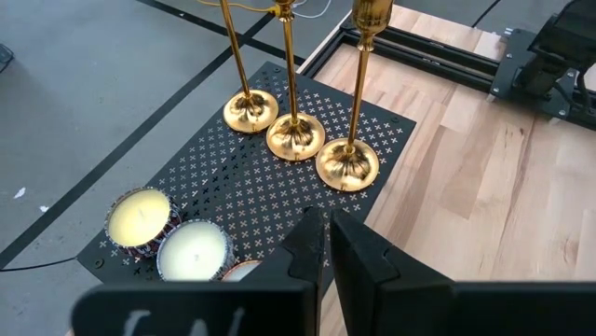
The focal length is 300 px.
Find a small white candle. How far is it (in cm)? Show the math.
Position in the image: (196, 250)
Edge pixels: (159, 251), (230, 251)
Size in the image = 230 - 159 = 71 px
Real size ≈ 6.1 cm
Depth = focal length · real size / size in the image = 300 · 6.1 / 71 = 25.8 cm
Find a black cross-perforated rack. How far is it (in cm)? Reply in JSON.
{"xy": [235, 187], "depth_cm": 32.0}
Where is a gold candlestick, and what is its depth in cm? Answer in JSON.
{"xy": [346, 158], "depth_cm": 31.6}
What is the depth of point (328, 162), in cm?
32.1
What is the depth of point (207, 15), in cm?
213.3
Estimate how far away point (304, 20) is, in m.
2.075
